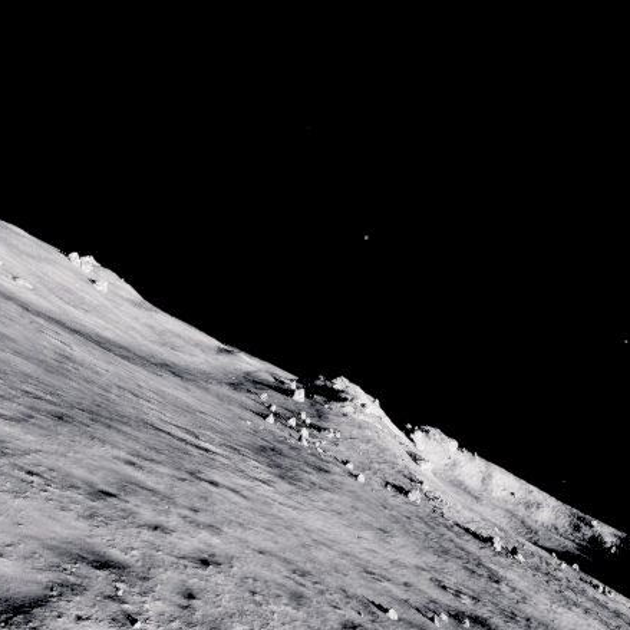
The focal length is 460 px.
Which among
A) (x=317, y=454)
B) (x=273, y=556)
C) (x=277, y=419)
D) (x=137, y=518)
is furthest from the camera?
(x=277, y=419)

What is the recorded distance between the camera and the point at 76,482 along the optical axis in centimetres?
811

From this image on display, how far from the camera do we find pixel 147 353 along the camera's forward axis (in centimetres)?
6973

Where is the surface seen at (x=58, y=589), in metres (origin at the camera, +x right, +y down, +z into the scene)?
(-2.77, 2.98, 5.01)

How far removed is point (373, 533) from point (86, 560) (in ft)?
60.7

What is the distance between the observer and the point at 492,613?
18.4 meters

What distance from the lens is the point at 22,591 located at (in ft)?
15.2

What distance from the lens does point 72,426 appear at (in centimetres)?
1119

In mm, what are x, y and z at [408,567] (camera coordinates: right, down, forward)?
(3798, 10297, 18355)

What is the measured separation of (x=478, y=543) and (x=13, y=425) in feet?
172

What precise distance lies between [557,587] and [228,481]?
4756cm

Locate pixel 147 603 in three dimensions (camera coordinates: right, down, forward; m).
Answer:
(-2.09, 3.63, 5.76)

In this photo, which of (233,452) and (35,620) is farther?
(233,452)

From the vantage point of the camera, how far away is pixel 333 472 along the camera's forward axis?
135 feet

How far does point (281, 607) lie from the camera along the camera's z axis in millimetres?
8011

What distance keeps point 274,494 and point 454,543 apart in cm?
2670

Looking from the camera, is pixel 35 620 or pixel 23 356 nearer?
pixel 35 620

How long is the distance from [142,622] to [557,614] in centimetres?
3360

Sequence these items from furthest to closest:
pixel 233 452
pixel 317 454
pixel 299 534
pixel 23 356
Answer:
pixel 317 454 > pixel 233 452 > pixel 23 356 > pixel 299 534

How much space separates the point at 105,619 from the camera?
5.00 metres

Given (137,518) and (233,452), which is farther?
(233,452)

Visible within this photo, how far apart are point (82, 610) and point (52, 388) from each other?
10.4 meters

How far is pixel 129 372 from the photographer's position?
29781 mm
